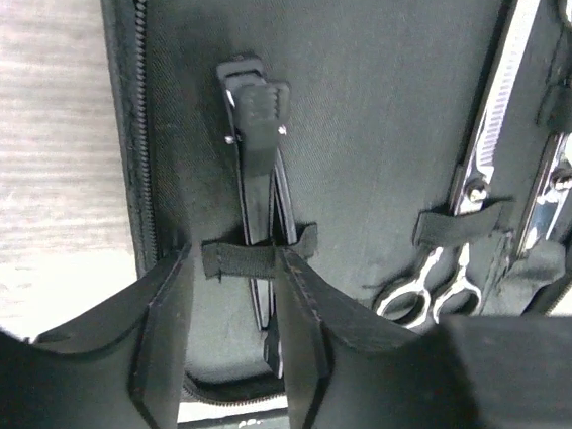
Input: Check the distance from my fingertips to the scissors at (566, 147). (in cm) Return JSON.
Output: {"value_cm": 13.0}
